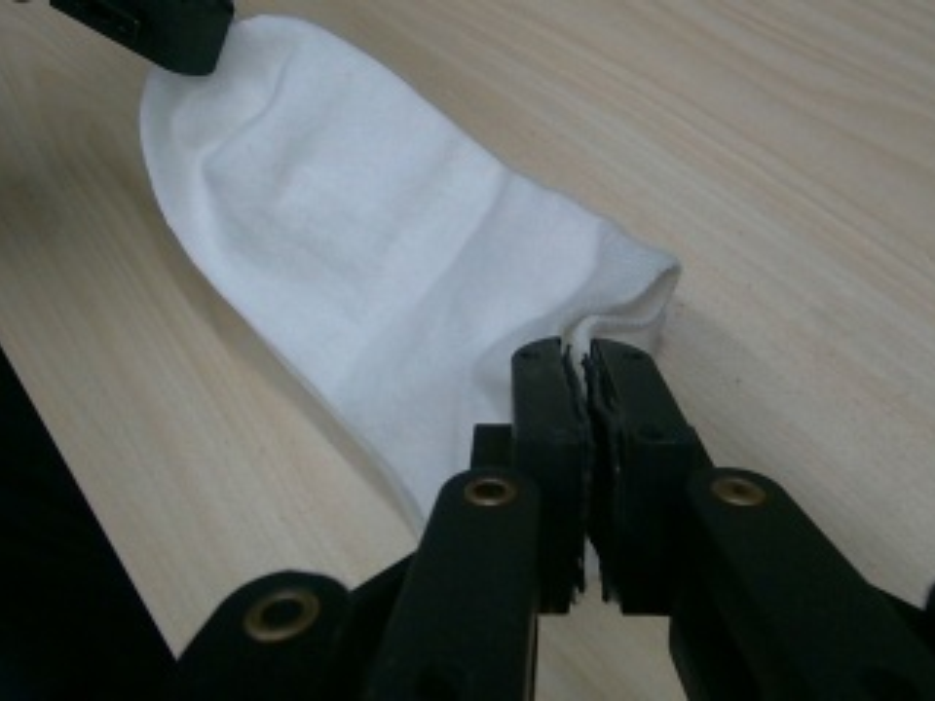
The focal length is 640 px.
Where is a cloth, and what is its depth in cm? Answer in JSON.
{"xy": [401, 261], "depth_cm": 16.3}
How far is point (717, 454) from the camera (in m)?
0.169
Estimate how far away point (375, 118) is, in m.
0.168
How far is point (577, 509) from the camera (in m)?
0.078
